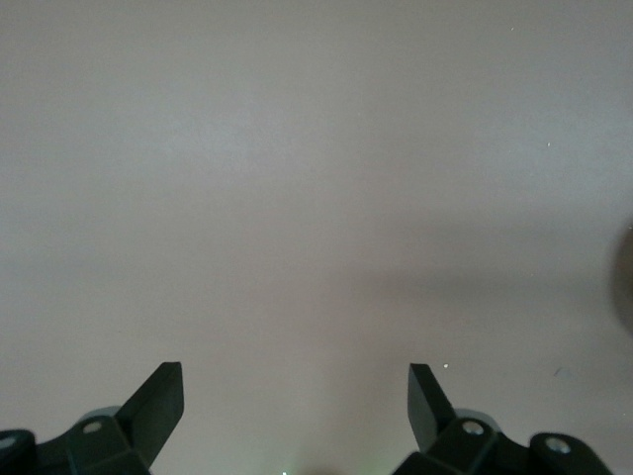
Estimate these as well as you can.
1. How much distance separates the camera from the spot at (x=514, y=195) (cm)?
60.2
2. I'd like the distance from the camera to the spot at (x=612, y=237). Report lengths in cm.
60.5
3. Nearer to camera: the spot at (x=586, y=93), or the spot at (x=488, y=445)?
spot at (x=488, y=445)
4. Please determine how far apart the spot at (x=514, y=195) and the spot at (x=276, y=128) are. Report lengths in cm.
39.2
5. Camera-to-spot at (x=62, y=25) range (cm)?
60.0
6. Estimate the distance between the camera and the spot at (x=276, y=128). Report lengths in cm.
60.7
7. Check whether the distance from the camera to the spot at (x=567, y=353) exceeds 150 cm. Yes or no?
No
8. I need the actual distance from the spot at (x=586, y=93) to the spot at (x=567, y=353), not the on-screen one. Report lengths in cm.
41.8
